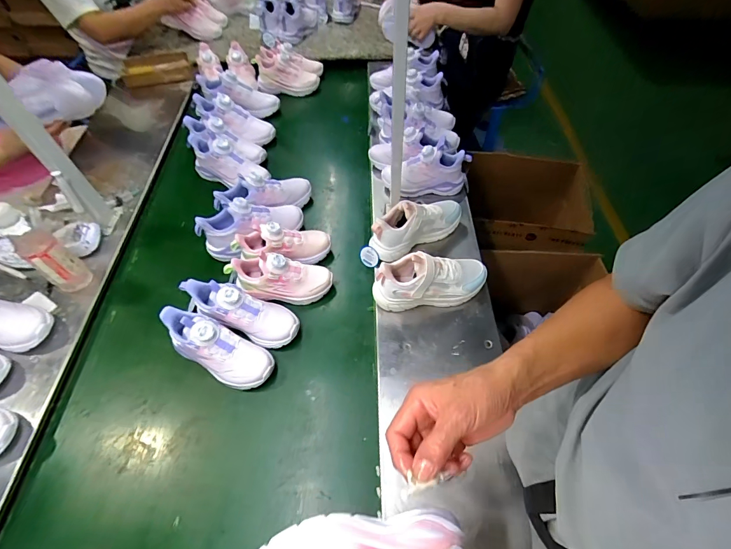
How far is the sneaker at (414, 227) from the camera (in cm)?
79.4
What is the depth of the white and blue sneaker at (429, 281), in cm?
71.8
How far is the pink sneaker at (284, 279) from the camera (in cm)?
73.7
